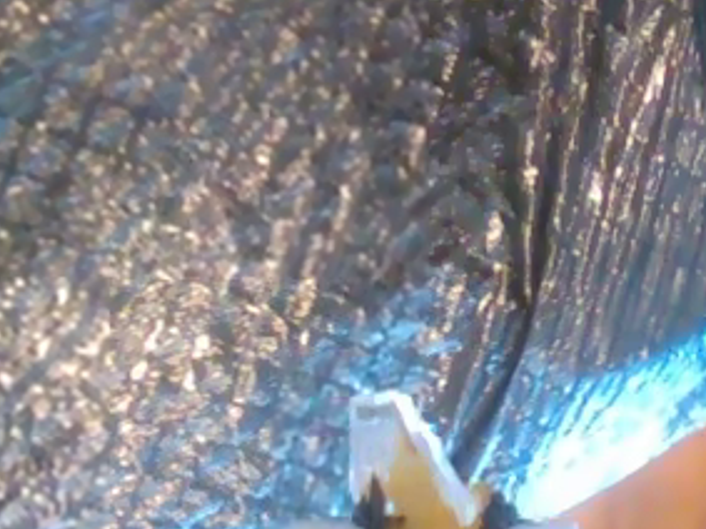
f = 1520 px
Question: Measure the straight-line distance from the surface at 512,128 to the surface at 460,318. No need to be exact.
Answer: Approximately 4 centimeters.

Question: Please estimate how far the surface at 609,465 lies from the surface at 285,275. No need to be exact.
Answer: Approximately 11 centimeters.

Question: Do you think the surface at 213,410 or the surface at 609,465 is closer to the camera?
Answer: The surface at 213,410.

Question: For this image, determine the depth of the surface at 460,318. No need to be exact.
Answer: Approximately 34 centimeters.

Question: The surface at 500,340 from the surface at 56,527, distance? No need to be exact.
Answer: Approximately 10 centimeters.

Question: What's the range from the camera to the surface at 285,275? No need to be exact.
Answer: Approximately 31 centimeters.

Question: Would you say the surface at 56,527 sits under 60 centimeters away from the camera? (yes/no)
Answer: Yes.

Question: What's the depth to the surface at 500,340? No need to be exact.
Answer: Approximately 34 centimeters.

